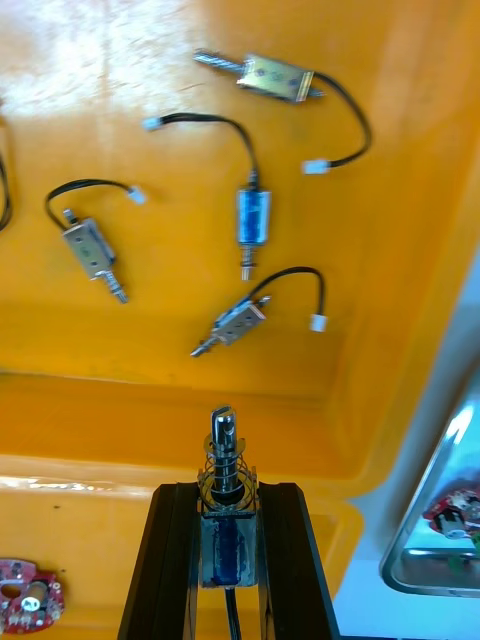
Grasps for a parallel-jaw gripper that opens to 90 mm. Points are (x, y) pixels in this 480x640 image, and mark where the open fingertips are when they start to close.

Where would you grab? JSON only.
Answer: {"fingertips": [[73, 270], [129, 244]]}

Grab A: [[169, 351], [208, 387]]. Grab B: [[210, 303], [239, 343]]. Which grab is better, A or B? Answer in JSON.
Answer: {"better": "B", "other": "misses"}

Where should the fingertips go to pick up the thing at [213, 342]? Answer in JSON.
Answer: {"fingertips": [[207, 302], [246, 343]]}

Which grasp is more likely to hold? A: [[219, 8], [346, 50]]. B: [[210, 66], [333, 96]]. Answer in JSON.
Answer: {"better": "B", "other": "misses"}

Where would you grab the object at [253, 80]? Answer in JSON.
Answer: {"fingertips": [[263, 120], [284, 38]]}

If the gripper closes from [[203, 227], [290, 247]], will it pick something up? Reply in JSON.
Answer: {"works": true}

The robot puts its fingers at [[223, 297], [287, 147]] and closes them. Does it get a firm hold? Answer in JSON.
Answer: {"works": false, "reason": "blocked"}

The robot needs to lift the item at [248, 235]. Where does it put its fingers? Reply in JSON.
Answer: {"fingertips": [[217, 222], [282, 228]]}

